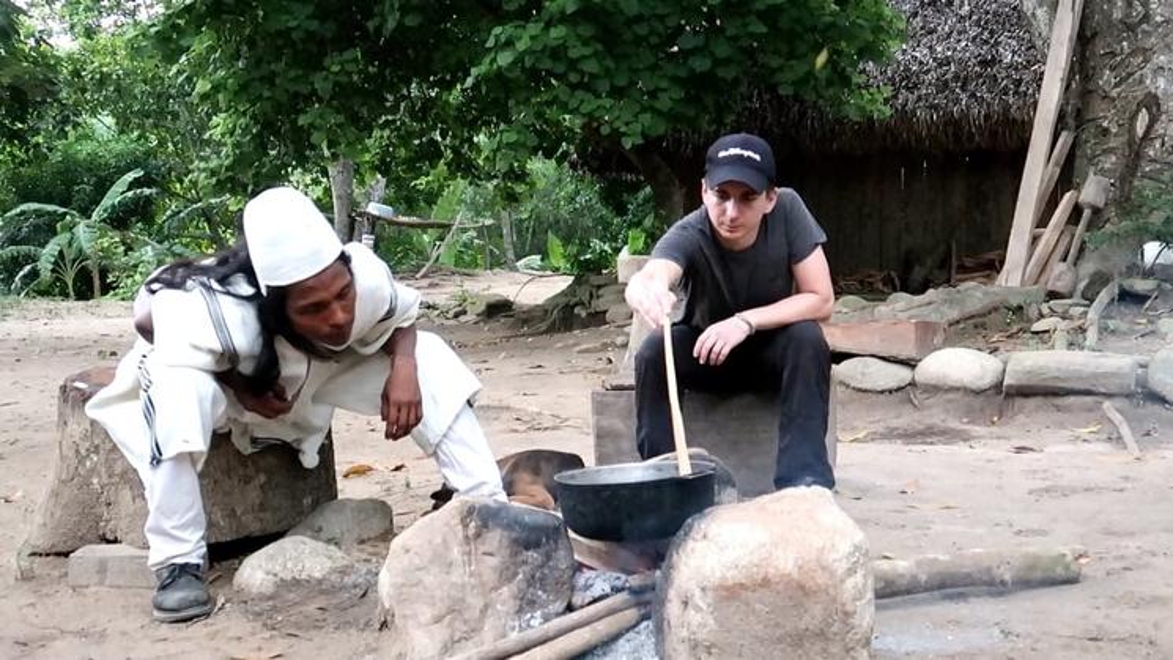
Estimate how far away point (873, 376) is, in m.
6.262
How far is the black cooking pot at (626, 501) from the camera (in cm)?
242.0
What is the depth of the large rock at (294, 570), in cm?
305.3
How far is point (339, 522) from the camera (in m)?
3.406
